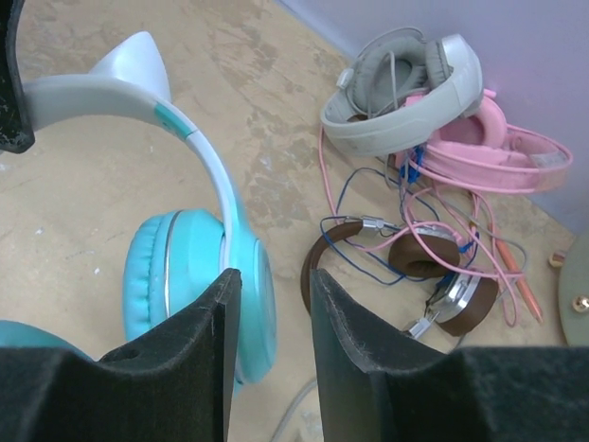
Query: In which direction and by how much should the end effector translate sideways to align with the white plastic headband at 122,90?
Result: left 7.2cm
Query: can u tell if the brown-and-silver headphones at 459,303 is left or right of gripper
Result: right
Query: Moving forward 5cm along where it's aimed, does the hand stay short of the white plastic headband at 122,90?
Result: yep
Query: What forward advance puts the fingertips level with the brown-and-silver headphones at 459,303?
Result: 13.8cm
